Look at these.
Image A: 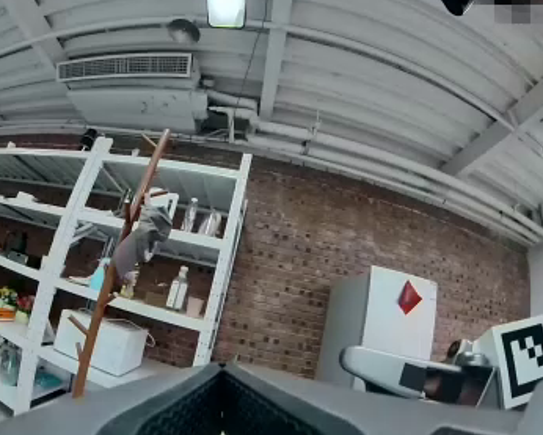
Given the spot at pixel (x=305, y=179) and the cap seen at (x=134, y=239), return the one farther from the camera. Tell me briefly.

The spot at pixel (x=305, y=179) is deeper.

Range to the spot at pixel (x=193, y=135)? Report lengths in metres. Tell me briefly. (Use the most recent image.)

2.04 m.

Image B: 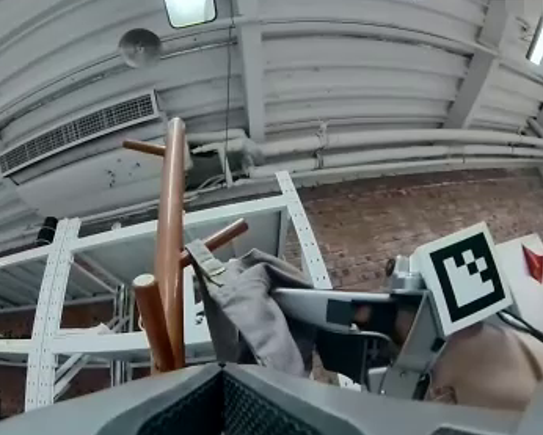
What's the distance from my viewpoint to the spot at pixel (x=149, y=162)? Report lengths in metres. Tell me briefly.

1.38 m.

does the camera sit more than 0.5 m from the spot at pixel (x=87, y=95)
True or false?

true

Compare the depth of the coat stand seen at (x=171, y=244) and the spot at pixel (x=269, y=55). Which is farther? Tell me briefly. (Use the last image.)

That would be the spot at pixel (x=269, y=55).

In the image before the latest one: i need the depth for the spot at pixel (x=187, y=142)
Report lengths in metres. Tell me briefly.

Looks like 2.07 m.

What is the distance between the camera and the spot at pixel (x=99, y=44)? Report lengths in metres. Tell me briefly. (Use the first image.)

1.50 m, roughly.

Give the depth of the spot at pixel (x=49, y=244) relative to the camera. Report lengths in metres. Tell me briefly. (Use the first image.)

The spot at pixel (x=49, y=244) sits about 1.55 m away.

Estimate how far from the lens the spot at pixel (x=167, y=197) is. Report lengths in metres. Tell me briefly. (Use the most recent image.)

It's roughly 0.29 m from the lens.

